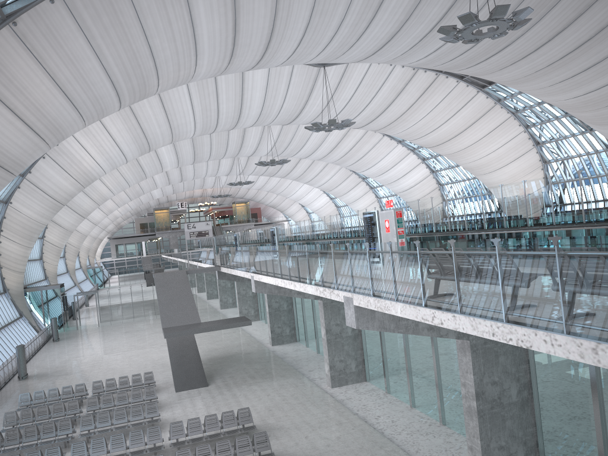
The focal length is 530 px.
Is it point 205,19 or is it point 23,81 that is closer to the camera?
point 23,81

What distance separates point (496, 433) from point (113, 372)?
2178cm

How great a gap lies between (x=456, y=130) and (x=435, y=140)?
2762 millimetres

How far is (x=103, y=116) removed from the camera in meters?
27.7

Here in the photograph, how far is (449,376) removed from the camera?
15958 millimetres

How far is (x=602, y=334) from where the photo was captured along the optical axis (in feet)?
16.9

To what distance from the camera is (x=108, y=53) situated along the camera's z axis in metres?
22.8

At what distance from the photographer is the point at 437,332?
1179cm

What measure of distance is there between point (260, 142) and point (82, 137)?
27.5m

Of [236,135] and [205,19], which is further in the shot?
[236,135]

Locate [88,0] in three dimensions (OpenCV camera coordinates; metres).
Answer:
(-8.32, -8.78, 20.31)

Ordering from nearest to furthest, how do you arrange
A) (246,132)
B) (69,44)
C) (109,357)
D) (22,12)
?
(22,12), (69,44), (109,357), (246,132)

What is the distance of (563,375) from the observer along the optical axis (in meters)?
11.5

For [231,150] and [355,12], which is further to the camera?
[231,150]

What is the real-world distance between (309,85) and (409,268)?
36.7m

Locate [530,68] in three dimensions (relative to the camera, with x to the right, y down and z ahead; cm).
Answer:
(1492, -1050, 3468)

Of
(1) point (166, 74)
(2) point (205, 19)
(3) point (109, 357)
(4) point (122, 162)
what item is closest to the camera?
(2) point (205, 19)

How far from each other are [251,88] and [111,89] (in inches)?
711

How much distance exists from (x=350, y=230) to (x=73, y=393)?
14845 mm

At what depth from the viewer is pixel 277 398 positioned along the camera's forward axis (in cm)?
2064

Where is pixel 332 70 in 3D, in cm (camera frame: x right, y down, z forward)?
(232, -1263, 4235)

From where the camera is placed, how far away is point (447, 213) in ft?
60.8

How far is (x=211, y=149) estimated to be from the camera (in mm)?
61636
